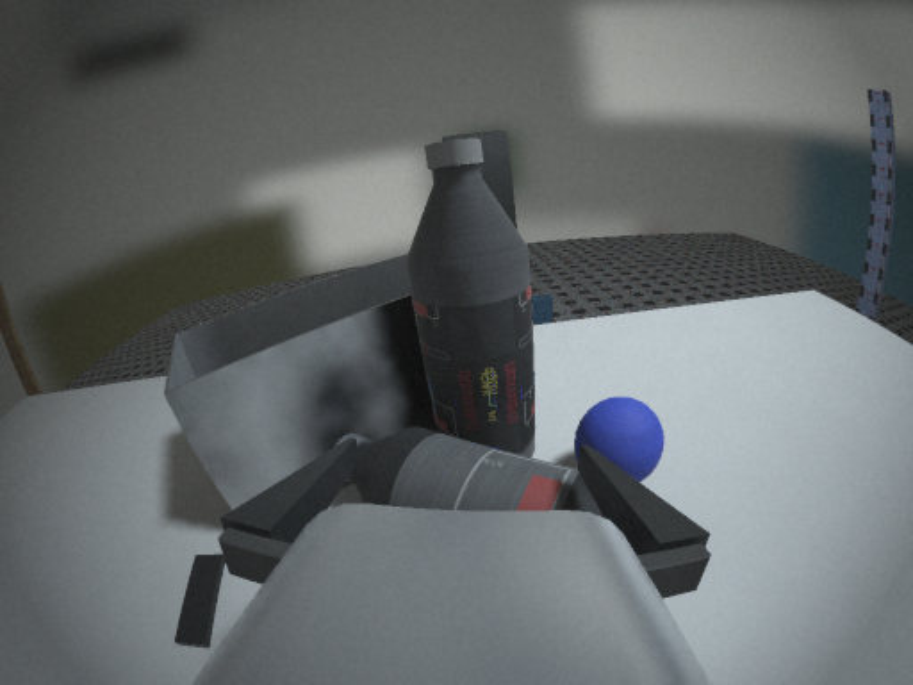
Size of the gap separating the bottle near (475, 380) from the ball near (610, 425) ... 3.0 centimetres
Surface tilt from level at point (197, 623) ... 0°
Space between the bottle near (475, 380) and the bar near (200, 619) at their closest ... 16.9 centimetres
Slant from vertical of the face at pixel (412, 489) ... 52°
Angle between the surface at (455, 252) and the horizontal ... 62°
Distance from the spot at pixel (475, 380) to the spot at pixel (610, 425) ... 7.9 centimetres
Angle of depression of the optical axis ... 25°
